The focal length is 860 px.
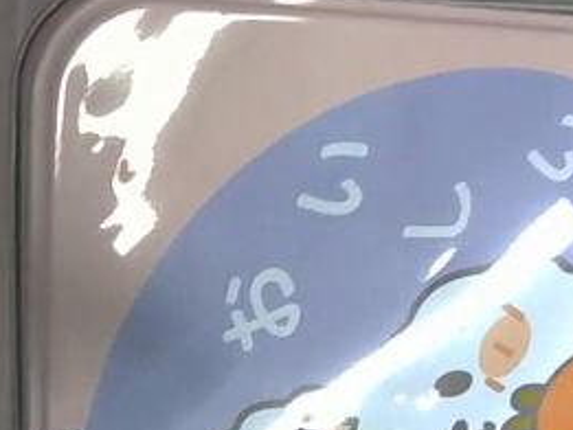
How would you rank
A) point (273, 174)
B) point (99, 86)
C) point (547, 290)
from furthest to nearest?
point (547, 290) > point (273, 174) > point (99, 86)

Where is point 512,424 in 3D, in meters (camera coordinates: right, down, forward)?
(0.052, 0.048, 0.200)

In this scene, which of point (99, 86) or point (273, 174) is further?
point (273, 174)

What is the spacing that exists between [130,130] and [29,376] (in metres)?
0.04

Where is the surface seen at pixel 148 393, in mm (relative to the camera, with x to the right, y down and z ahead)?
(-25, 32, 148)

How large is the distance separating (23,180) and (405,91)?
0.224 feet

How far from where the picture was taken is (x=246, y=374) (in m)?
0.16

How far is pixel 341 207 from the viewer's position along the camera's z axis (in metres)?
0.16

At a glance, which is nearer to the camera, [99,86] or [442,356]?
[99,86]

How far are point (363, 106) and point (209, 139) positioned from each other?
29 mm

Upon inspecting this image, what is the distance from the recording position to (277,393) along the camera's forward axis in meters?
0.16

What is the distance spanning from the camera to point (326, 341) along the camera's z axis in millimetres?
165

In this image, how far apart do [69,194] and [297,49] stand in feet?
0.14

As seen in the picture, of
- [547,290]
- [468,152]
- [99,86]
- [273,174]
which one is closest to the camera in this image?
[99,86]

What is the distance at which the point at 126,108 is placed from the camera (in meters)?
0.13

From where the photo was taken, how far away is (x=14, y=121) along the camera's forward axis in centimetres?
13.1

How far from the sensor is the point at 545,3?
0.47 meters

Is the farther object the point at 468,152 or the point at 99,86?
the point at 468,152

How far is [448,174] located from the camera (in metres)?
0.17

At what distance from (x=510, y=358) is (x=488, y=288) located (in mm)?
20

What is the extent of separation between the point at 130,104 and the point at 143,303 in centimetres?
3.4

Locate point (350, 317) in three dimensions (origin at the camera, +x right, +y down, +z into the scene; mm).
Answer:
(12, 20, 167)

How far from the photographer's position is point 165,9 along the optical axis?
0.429 ft
